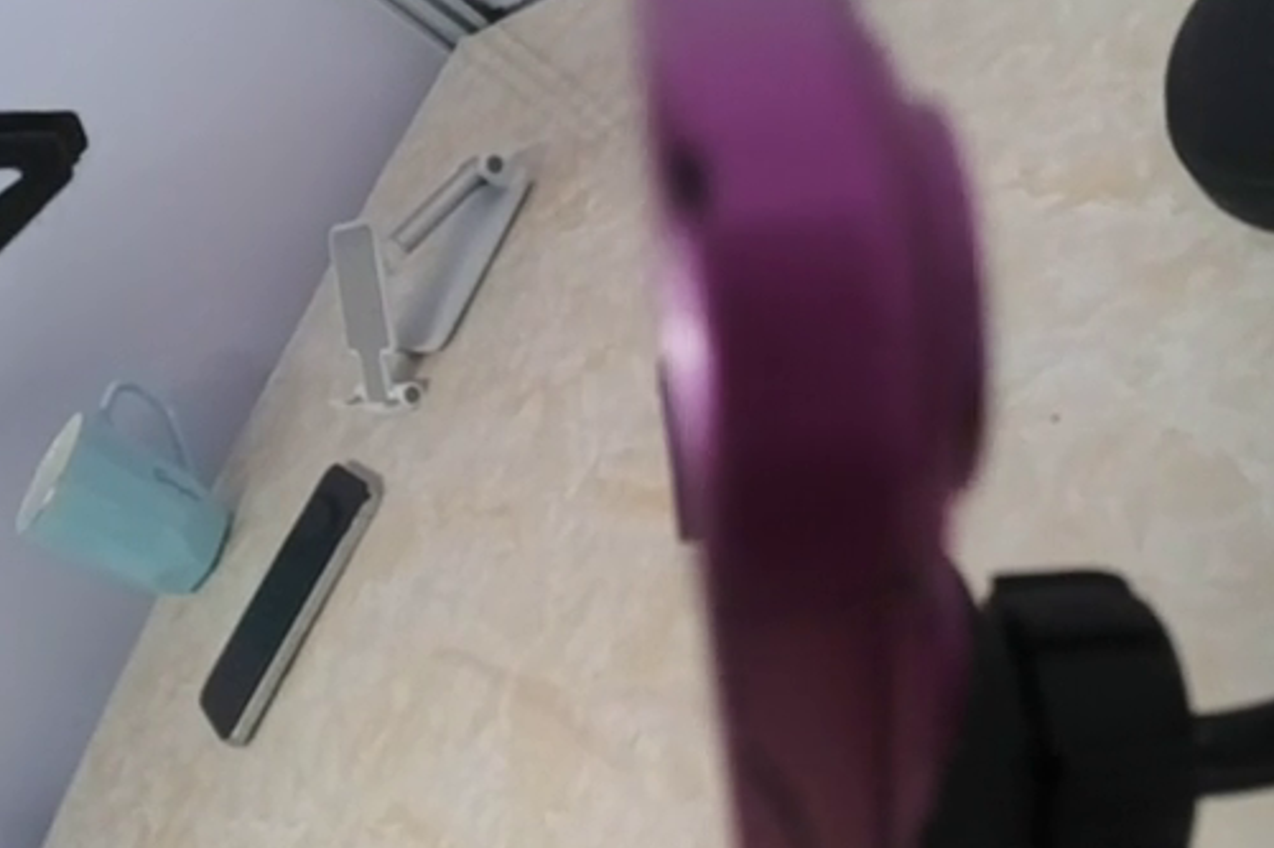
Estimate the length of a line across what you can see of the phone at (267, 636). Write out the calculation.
True size ≈ 15.0 cm
Opposite edges: (216, 731), (360, 468)
Size in the image = √((360 - 216)² + (731 - 468)²) = 300 px
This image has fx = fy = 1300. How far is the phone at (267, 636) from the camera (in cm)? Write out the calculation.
Distance from the camera = focal length · true size / size in the image = 1300 · 15.0 / 300 = 65.0 cm
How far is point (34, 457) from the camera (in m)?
0.81
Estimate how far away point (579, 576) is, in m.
0.46
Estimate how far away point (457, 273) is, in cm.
67.8
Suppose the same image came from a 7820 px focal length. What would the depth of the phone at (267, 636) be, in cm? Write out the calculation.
Distance from the camera = focal length · true size / size in the image = 7820 · 15.0 / 300 = 391.0 cm
